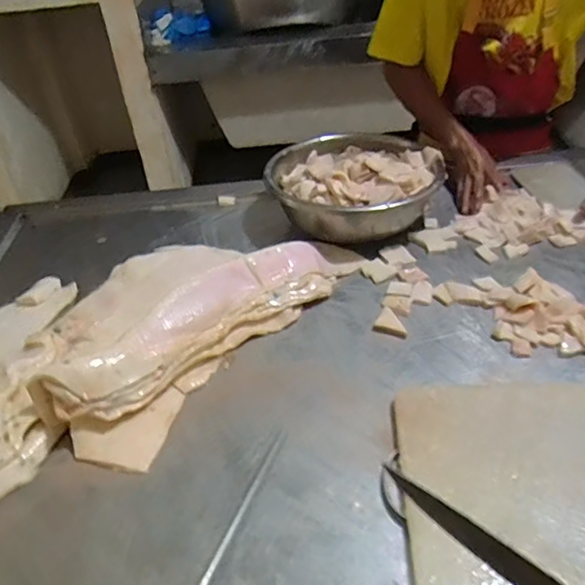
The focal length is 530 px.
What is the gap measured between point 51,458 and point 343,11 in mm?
1934

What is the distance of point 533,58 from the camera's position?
1011 mm

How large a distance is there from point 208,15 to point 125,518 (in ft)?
6.015

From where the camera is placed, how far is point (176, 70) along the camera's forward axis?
6.353ft

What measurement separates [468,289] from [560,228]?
0.859 feet

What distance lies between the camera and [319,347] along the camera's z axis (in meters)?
0.824

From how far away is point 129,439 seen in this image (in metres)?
0.711

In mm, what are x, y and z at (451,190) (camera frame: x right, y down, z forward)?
(337, -216, 1112)

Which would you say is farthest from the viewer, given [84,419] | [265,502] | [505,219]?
[505,219]

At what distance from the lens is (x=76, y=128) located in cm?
260.1

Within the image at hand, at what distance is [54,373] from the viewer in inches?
26.57

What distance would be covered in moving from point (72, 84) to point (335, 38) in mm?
1300

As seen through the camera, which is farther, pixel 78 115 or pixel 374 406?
pixel 78 115

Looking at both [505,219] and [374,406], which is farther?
[505,219]

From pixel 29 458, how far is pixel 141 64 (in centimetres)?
151.3

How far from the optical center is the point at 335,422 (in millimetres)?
719

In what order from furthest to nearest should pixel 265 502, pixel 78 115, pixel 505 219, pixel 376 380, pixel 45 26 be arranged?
pixel 78 115, pixel 45 26, pixel 505 219, pixel 376 380, pixel 265 502

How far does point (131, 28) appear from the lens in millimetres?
1729

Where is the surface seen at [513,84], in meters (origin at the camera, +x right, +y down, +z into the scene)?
(0.452, -0.426, 1.071)

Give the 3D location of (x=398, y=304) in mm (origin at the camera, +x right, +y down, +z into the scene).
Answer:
(175, 19, 863)

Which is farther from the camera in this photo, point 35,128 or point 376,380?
point 35,128

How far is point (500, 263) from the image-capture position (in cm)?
92.7

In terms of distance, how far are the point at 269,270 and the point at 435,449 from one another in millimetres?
390
